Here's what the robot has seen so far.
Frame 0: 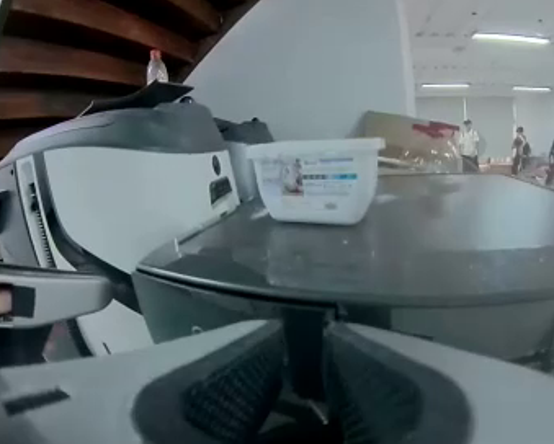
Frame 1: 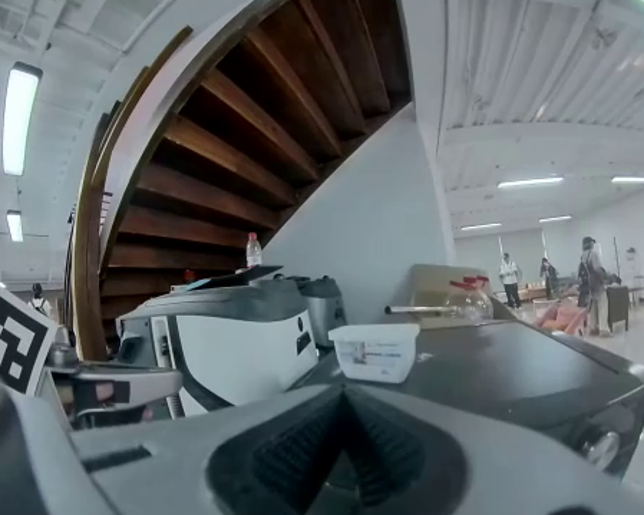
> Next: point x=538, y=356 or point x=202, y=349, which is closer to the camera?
point x=538, y=356
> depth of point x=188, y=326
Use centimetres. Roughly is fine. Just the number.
51
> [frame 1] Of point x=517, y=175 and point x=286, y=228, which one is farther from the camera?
point x=517, y=175
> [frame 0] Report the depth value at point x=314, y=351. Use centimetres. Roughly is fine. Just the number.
16
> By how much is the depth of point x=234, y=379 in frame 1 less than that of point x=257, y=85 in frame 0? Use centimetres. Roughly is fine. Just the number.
93
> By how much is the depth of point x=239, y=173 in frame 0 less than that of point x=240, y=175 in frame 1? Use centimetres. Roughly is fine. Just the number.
21
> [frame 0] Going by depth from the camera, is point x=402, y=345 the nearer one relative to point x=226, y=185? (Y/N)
Y
